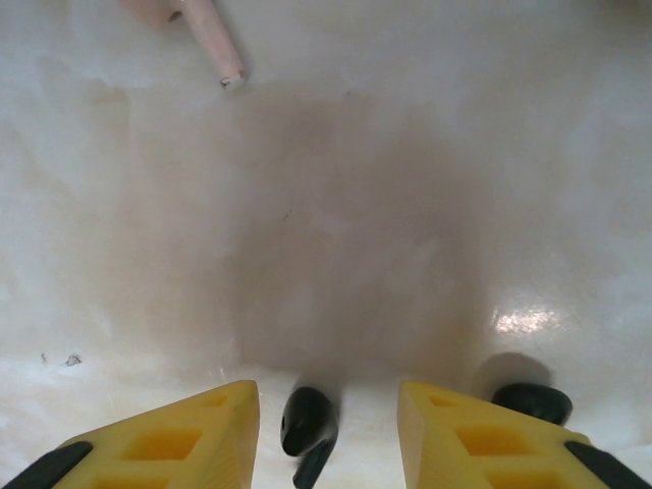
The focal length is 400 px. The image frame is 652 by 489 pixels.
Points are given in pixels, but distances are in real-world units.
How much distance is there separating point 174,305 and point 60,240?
35 millimetres

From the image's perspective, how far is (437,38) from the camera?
0.258ft

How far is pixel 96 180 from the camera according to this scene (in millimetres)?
98

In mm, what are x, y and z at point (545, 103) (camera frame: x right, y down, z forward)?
(44, -29, 79)

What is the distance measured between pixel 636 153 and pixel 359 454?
95 millimetres

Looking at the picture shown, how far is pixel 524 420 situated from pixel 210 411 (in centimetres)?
5.7

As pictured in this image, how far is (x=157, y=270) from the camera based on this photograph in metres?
0.102

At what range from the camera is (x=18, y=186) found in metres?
0.102

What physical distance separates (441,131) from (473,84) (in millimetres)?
11

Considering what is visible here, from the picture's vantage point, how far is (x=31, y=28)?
90 mm

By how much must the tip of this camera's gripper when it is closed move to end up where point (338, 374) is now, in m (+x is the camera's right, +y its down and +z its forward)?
(0.003, -0.003, 0.008)

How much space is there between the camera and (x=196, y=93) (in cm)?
8.9

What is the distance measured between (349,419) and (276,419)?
0.020 meters

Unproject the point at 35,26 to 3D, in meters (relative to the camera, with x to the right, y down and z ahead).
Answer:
(-0.066, -0.050, 0.090)

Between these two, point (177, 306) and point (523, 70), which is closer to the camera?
point (523, 70)

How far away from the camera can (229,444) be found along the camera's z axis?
0.071 meters

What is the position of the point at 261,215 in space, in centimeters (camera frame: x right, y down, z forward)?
(-1.5, -0.8, 9.4)

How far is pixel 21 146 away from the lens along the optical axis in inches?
3.87

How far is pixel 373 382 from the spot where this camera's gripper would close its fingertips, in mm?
14

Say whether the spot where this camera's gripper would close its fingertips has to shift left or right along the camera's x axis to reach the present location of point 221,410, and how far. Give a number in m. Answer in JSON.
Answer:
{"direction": "left", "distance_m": 0.020}

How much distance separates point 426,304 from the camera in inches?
3.67

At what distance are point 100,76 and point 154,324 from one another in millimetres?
62

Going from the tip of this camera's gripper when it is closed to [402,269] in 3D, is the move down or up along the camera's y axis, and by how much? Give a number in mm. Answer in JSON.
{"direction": "up", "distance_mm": 31}

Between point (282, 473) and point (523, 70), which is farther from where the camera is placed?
point (282, 473)

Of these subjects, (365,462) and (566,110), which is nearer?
(566,110)
